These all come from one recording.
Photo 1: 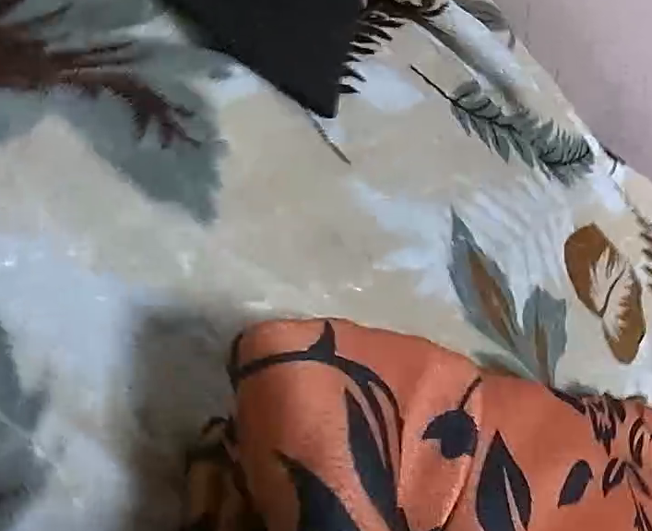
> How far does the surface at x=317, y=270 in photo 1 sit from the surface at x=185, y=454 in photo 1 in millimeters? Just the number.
85
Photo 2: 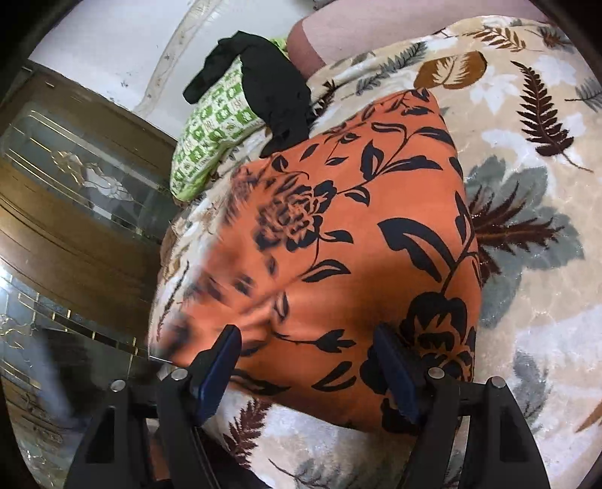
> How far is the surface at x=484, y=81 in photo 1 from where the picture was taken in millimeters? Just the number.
376
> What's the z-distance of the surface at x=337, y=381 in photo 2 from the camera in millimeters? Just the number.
115
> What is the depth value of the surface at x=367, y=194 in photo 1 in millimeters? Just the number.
233
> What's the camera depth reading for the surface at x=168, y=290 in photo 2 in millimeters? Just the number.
517
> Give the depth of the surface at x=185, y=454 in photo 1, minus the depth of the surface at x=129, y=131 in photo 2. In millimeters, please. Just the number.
-657
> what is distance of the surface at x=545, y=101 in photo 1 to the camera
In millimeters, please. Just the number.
406
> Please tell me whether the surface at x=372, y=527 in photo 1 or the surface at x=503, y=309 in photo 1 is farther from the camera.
surface at x=503, y=309 in photo 1
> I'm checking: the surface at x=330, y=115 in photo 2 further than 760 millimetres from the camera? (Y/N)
N
